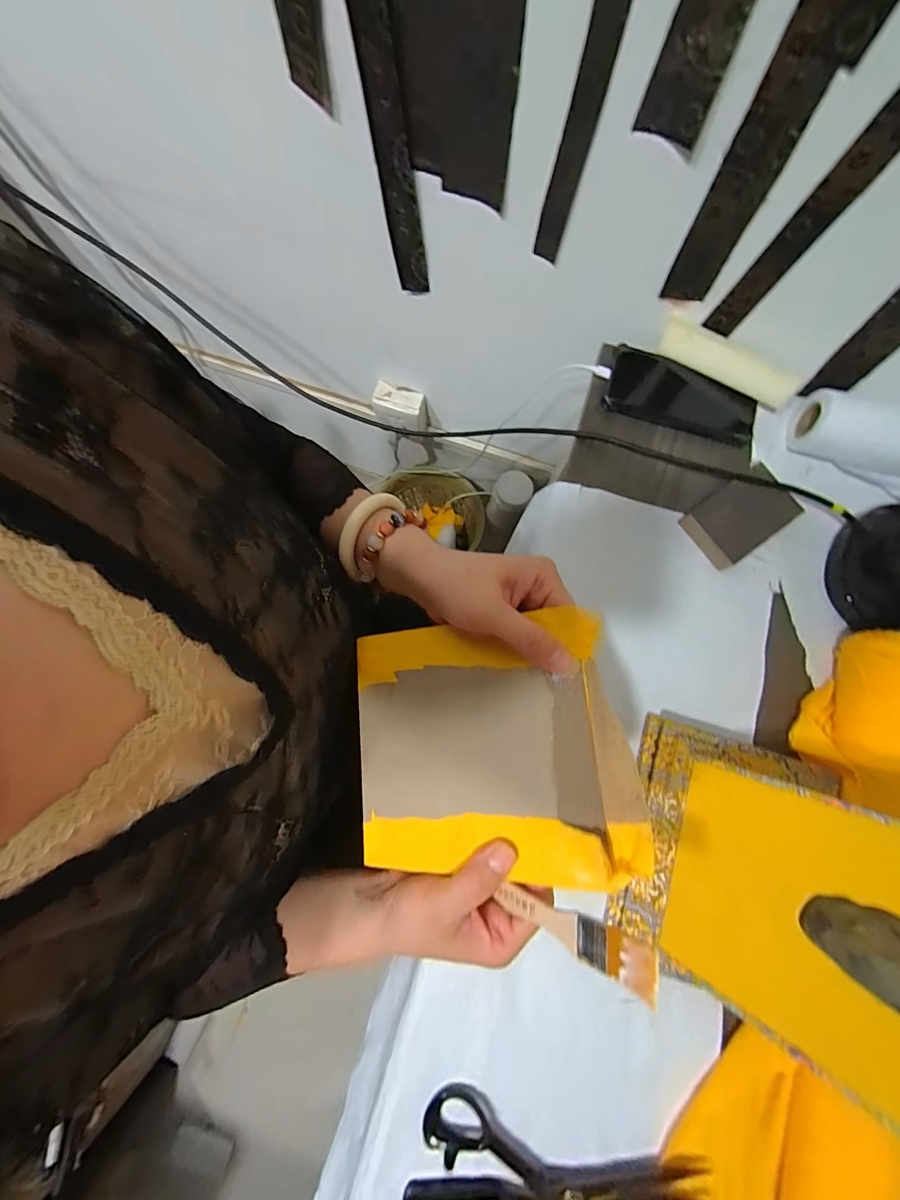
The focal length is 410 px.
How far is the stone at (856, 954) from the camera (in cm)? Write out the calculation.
Edges: (800, 911), (899, 992)
Real size across the line of sight ≈ 7.8 cm
Size in the image = √((899 − 800)² + (992 − 911)²) = 128 px
Depth = focal length × real size / size in the image = 410 × 7.8 / 128 = 25.0 cm
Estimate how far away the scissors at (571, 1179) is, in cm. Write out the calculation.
Edges: (404, 1187), (702, 1187)
Real size across the line of sight ≈ 24.0 cm
Size in the image = 702 − 404 = 298 px
Depth = focal length × real size / size in the image = 410 × 24.0 / 298 = 33.0 cm
